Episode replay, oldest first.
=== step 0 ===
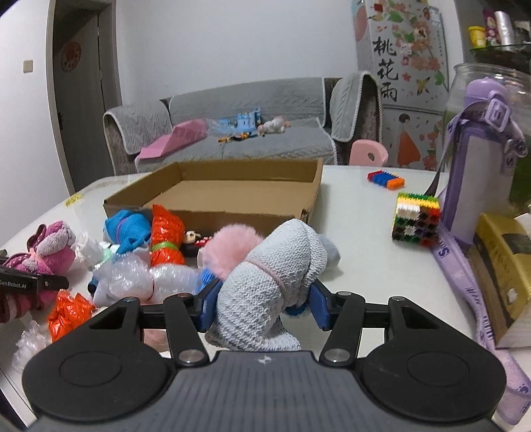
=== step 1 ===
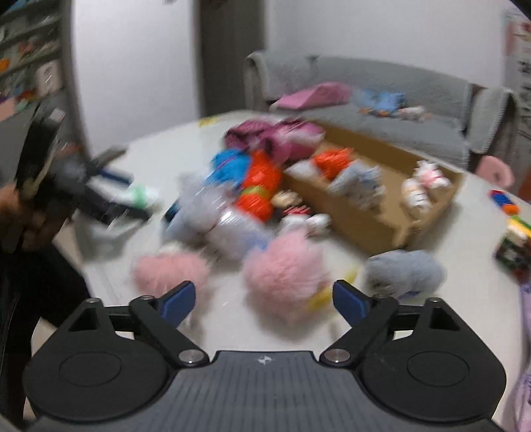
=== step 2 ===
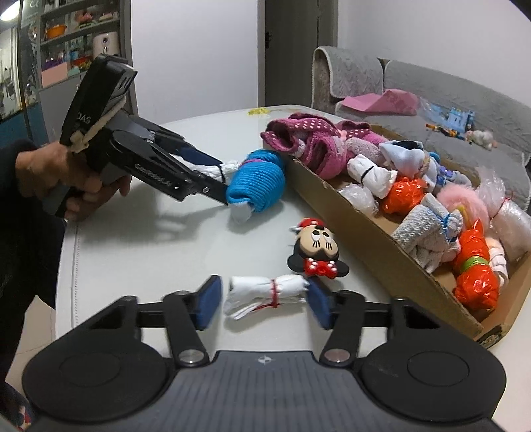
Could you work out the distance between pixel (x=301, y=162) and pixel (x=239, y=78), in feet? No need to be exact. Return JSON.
{"value_ft": 5}
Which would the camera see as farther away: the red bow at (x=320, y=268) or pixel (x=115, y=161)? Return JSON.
{"value": "pixel (x=115, y=161)"}
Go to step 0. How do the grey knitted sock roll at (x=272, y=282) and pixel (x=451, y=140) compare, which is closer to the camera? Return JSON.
{"value": "grey knitted sock roll at (x=272, y=282)"}
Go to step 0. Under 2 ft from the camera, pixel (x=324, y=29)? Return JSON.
{"value": false}
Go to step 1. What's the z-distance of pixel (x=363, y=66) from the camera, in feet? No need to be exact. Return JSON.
{"value_ft": 4}
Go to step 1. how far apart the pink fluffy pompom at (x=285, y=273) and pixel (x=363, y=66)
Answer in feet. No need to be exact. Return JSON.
{"value_ft": 6}
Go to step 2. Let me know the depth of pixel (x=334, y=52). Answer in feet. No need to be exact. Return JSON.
{"value_ft": 4}
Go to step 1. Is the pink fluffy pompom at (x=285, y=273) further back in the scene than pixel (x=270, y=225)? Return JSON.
{"value": false}
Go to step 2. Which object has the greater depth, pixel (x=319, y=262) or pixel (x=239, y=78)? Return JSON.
{"value": "pixel (x=239, y=78)"}
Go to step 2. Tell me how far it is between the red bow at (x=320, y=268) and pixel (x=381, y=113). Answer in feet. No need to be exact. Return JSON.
{"value_ft": 4}
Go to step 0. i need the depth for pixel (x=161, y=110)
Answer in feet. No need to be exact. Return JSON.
{"value_ft": 5}
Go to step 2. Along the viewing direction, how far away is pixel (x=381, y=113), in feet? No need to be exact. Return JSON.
{"value_ft": 4}
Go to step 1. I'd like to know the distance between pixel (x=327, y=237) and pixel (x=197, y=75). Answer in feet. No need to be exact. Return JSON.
{"value_ft": 6}
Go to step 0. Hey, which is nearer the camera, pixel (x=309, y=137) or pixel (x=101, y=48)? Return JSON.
{"value": "pixel (x=309, y=137)"}
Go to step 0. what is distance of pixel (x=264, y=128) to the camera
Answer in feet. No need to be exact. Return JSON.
{"value_ft": 4}
